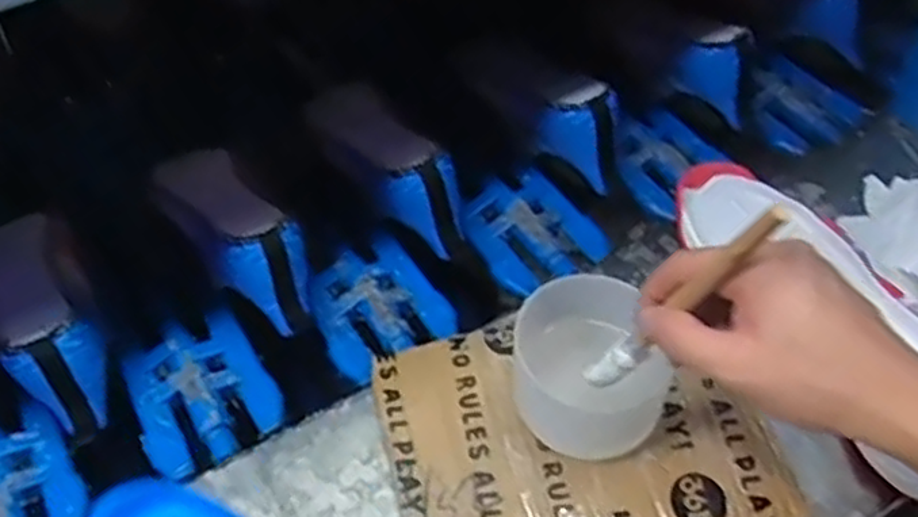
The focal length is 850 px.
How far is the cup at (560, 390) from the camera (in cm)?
50.6
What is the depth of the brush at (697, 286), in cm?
42.4
